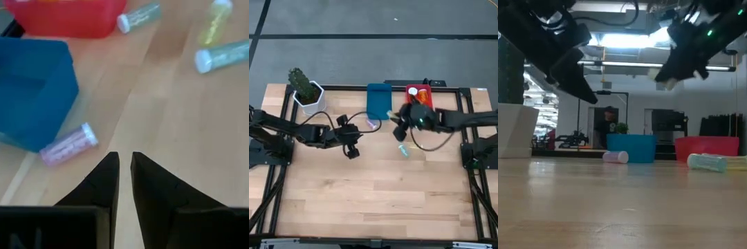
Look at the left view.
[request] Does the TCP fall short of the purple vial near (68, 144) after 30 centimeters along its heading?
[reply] no
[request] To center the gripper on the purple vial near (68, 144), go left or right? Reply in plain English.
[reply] To line up with the purple vial near (68, 144), the gripper must shift left.
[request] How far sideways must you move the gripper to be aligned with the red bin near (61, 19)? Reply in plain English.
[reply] The side offset from the fingertips to the red bin near (61, 19) works out to 7.5 centimeters left.
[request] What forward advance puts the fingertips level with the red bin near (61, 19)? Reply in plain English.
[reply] The red bin near (61, 19) lies ahead of the gripper tips, along the gripper axis, by 28.1 centimeters.
